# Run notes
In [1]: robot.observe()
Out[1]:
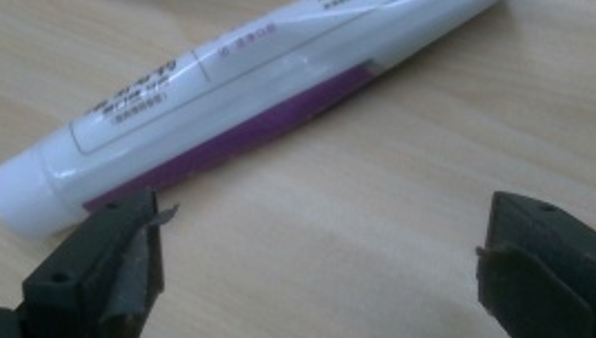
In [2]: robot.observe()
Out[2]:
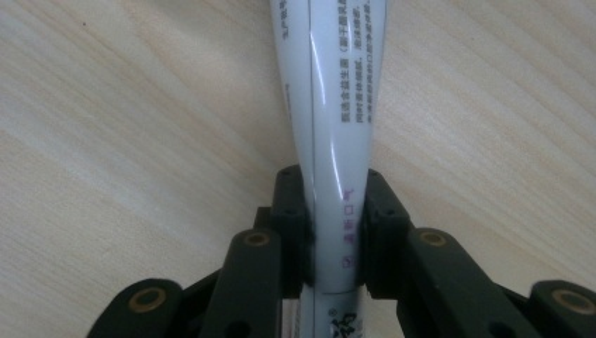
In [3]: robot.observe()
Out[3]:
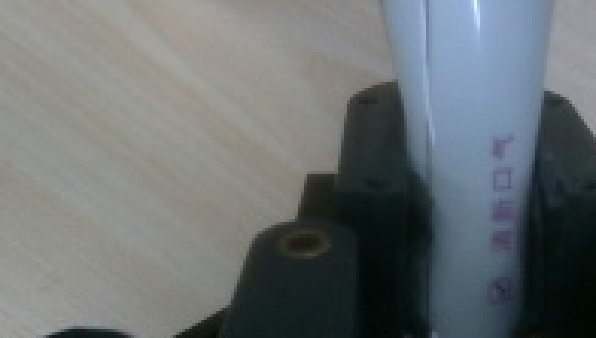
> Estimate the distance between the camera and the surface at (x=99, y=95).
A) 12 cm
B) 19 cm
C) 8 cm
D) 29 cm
B) 19 cm
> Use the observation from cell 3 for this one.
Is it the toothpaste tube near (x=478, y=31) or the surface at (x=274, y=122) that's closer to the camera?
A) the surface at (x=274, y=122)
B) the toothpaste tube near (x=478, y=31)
B) the toothpaste tube near (x=478, y=31)
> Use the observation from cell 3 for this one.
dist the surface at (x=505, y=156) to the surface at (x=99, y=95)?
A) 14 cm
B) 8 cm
A) 14 cm
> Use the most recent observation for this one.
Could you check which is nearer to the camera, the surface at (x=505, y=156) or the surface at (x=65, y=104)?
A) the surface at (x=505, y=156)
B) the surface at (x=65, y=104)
A) the surface at (x=505, y=156)
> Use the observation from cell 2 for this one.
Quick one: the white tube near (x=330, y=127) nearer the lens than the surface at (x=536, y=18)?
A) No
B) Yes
B) Yes
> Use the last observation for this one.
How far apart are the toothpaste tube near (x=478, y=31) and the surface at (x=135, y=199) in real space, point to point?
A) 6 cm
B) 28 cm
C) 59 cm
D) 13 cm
D) 13 cm
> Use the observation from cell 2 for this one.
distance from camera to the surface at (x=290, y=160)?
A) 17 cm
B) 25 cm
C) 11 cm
C) 11 cm
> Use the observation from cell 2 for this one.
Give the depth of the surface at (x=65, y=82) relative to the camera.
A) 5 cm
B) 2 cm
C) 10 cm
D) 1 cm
C) 10 cm
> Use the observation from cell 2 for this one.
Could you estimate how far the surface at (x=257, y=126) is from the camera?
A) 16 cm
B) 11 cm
B) 11 cm
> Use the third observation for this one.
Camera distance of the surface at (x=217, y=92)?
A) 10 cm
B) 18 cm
B) 18 cm
